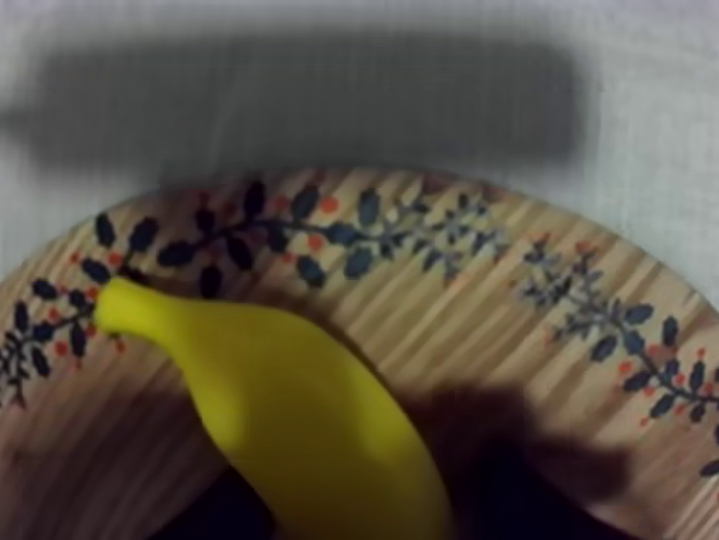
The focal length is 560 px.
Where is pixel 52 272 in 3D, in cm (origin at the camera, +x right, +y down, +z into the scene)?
(-8.8, 0.0, 14.2)

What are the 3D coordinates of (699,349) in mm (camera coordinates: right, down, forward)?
(103, 24, 145)

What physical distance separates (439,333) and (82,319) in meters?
0.10

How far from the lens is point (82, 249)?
141mm

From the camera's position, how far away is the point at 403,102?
0.465 ft

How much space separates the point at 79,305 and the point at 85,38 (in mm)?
78

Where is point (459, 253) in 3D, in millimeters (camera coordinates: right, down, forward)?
(26, -4, 142)

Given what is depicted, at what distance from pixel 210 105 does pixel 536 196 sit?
9.1 centimetres

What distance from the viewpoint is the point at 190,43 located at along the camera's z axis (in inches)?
5.49

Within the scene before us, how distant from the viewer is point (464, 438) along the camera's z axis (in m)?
0.15

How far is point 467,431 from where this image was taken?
0.483 ft

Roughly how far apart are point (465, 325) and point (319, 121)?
0.07 metres

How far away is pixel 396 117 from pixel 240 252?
0.177ft

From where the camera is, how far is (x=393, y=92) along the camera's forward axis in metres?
0.14

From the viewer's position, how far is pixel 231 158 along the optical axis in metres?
0.14

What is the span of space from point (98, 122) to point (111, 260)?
4.0cm

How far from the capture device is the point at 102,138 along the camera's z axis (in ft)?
0.47

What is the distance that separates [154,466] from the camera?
14.9 cm
